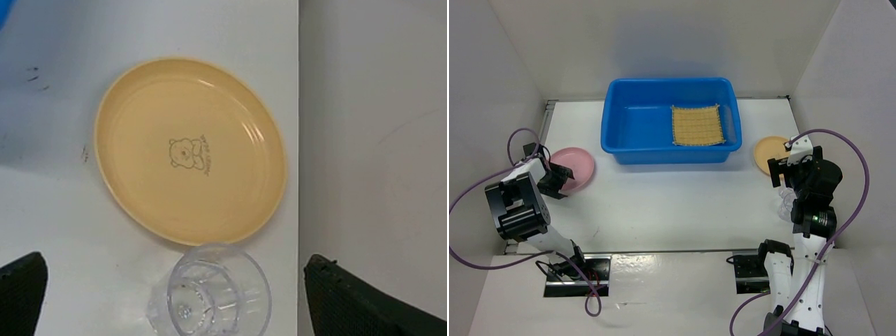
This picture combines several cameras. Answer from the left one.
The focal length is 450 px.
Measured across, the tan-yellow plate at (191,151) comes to 20 cm.
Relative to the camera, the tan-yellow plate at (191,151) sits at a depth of 46 cm.
